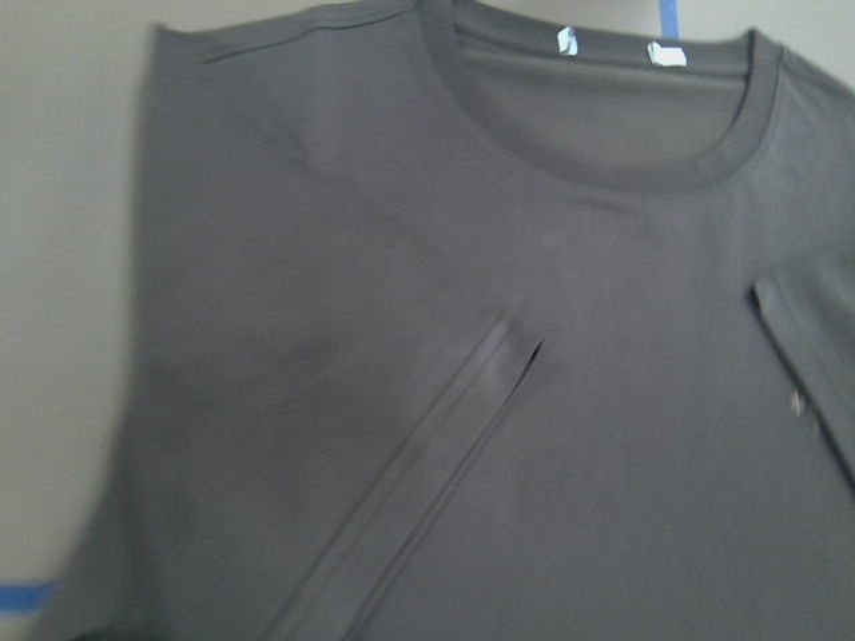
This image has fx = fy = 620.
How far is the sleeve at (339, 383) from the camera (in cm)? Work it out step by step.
Actual span ≈ 14.6 cm
Edge pixels: (133, 341), (494, 415)
Span in the image = √((494 - 133)² + (415 - 341)²) = 369 px
Distance from the camera = focal length × actual span / span in the image = 620 × 14.6 / 369 = 24.5 cm
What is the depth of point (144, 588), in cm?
21.6
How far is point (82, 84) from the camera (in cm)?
27.0
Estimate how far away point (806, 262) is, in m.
0.307
